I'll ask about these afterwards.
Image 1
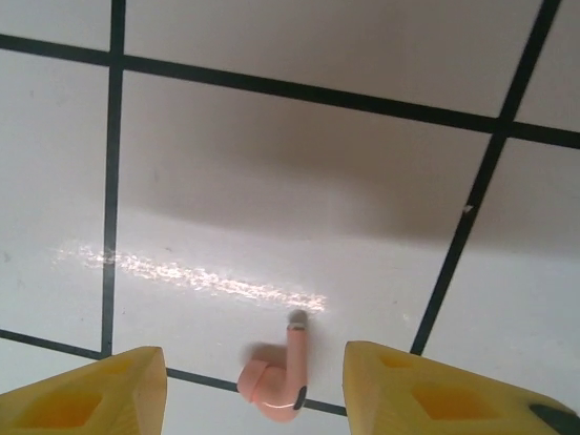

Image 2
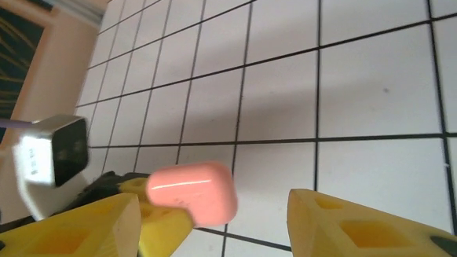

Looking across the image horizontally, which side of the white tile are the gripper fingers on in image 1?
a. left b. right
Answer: b
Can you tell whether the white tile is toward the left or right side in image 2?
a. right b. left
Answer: a
